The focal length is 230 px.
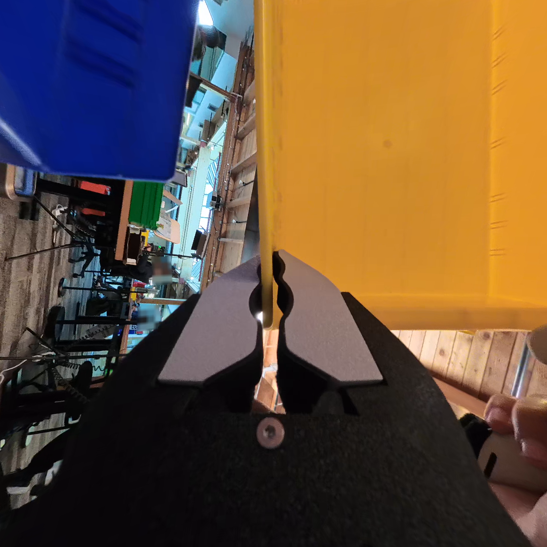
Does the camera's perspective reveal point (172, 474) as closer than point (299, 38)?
Yes

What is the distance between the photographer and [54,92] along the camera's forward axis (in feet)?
0.323

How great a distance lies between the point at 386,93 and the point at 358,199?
0.293 feet

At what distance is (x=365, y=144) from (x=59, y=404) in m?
2.890

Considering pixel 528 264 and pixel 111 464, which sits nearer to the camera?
pixel 111 464

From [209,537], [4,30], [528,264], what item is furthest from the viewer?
[528,264]

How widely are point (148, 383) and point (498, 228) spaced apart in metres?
0.262

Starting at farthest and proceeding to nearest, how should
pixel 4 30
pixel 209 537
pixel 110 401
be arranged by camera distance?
pixel 4 30
pixel 110 401
pixel 209 537

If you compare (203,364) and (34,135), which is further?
(34,135)

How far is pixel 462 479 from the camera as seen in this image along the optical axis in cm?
4.6

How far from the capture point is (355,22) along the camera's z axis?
7.44 inches

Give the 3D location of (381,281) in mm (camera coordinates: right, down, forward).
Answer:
(93, 7, 197)

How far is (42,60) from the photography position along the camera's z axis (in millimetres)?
95

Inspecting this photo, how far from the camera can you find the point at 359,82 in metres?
0.190

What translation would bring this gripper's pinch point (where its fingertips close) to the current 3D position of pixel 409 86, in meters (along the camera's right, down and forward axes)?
(0.114, -0.145, 0.046)

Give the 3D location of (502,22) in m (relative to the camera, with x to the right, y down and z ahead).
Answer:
(0.179, -0.196, 0.180)

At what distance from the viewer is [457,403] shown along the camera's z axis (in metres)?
1.992

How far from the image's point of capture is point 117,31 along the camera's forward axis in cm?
11.2

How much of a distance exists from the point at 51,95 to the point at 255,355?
138 millimetres

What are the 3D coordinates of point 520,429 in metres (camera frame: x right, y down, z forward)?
(0.149, 0.094, 0.138)

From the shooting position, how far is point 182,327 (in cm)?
7.9

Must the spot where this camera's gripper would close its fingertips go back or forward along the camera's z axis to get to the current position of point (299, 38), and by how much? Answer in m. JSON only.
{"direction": "forward", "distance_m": 0.044}

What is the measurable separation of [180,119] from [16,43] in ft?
0.207

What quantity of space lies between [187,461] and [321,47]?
0.889 ft

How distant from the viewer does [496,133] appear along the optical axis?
0.186m

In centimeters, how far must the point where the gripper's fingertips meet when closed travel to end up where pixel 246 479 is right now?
11.1

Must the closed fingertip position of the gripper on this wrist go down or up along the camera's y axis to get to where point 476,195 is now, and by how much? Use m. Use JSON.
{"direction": "up", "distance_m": 0.056}
